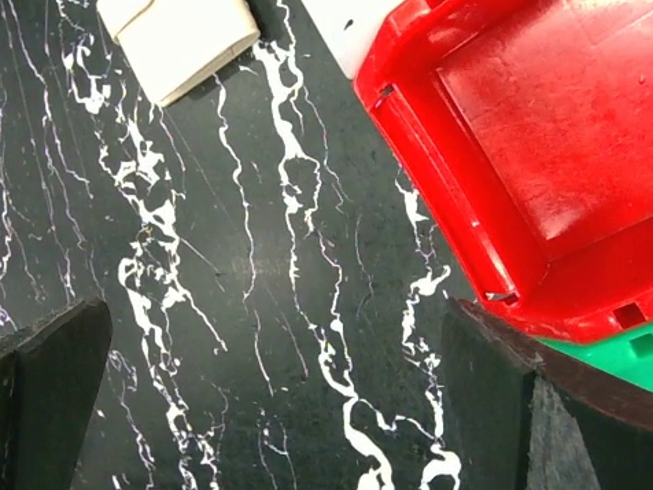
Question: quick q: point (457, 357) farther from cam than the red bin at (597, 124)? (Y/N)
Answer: N

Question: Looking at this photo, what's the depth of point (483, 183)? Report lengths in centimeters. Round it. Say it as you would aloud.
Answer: twenty-four centimetres

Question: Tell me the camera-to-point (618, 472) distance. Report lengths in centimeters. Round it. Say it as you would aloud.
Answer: seven centimetres

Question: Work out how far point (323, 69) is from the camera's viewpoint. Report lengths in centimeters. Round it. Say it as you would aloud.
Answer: twenty-nine centimetres

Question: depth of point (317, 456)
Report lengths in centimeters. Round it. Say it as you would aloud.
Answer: thirty-five centimetres

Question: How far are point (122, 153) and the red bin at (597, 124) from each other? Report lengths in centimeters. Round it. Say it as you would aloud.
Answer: twenty-six centimetres

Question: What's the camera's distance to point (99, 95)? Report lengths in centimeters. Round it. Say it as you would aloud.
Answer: thirty-five centimetres

